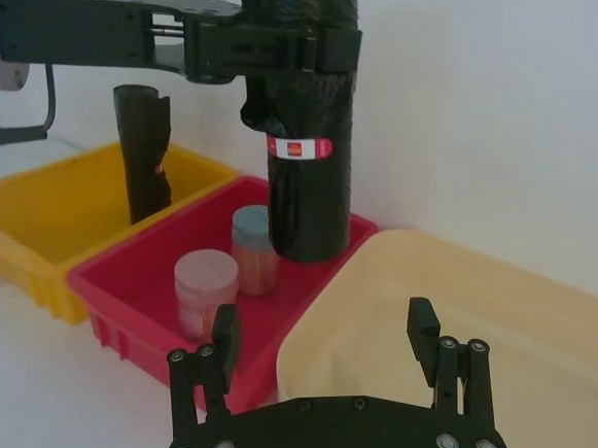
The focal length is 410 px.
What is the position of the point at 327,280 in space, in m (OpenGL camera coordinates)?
(0.021, -0.042, -0.301)

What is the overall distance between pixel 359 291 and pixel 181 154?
0.29 m

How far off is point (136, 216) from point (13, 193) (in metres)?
0.12

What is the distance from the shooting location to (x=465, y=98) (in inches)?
13.07

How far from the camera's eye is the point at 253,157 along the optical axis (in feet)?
1.58

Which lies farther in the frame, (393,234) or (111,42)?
(393,234)

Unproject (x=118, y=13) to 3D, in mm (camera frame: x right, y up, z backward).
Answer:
(-72, 84, -161)

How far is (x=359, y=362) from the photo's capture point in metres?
0.33

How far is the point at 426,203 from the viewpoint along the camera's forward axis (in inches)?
15.53

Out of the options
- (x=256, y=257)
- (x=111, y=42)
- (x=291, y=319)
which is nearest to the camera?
(x=111, y=42)

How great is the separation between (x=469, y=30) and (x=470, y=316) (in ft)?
0.80

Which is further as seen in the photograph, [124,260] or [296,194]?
[124,260]

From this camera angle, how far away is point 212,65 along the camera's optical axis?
16.4cm

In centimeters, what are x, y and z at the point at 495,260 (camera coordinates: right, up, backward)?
(16.9, -3.1, -34.7)

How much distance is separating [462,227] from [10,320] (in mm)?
407

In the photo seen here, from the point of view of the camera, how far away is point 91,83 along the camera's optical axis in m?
0.58

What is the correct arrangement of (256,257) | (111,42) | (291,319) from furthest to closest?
(256,257) > (291,319) > (111,42)

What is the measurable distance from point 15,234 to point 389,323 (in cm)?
39.4

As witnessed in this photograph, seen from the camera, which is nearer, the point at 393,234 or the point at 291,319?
the point at 291,319

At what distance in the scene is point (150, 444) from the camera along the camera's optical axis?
0.26 meters

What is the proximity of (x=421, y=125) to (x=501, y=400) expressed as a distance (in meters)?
0.23

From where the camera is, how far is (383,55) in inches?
14.05

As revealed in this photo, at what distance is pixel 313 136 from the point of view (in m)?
0.18
